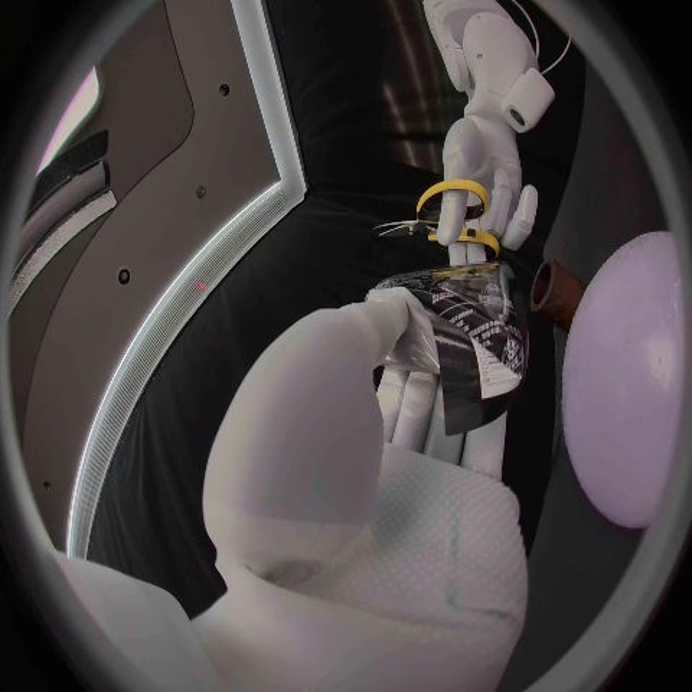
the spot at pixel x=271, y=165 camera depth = 112.3 cm
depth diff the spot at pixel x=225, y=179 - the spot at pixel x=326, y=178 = -38.5 cm
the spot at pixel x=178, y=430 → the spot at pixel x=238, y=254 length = 94.8 cm
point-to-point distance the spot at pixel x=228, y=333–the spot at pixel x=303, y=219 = 83.5 cm
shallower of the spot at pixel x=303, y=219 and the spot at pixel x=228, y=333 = The spot at pixel x=228, y=333
